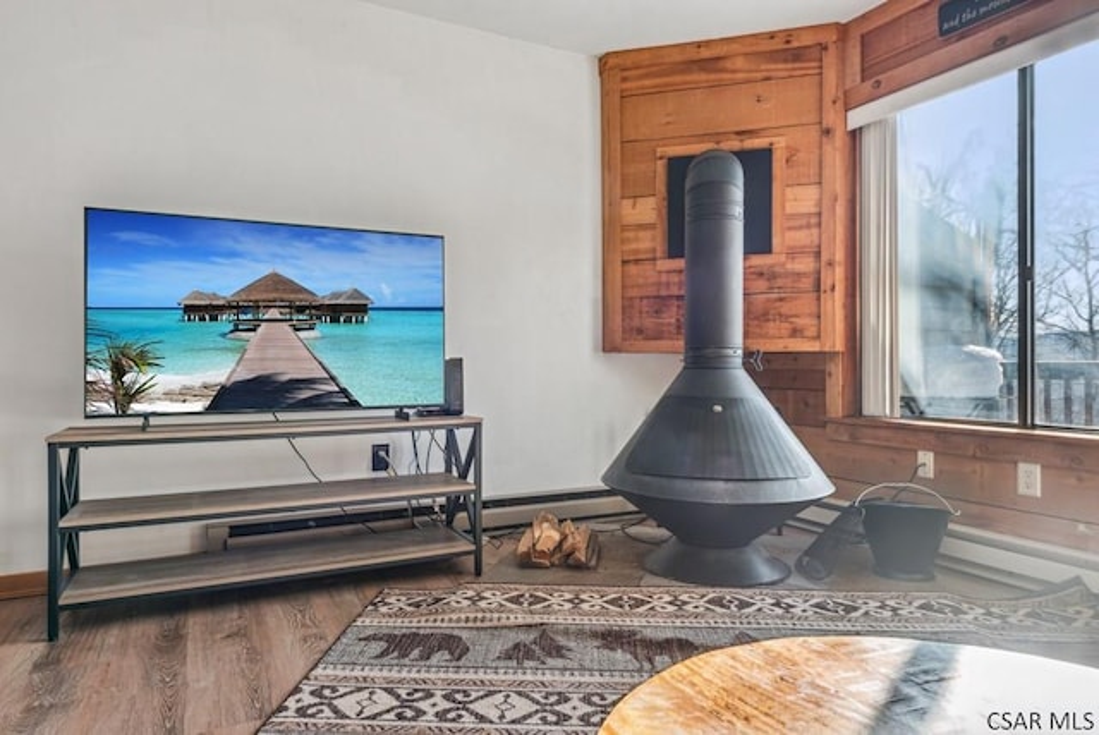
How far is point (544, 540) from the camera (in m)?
2.758
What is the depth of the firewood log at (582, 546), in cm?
277.1
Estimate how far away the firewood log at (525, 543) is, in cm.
278.9
